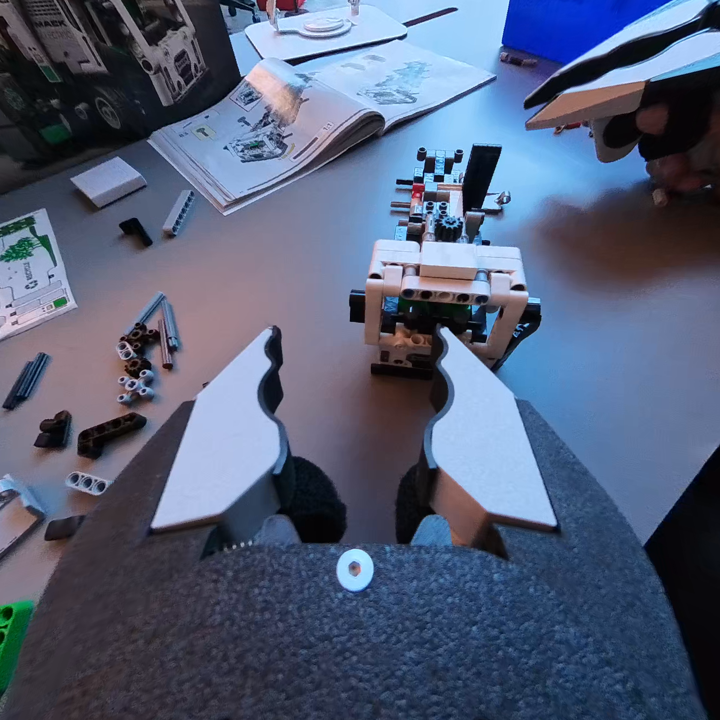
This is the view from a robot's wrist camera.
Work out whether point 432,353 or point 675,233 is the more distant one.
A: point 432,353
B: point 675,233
B
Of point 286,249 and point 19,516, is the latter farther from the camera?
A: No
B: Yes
A
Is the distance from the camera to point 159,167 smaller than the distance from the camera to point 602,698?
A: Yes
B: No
B
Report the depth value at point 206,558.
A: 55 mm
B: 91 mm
A
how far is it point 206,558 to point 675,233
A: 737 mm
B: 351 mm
B
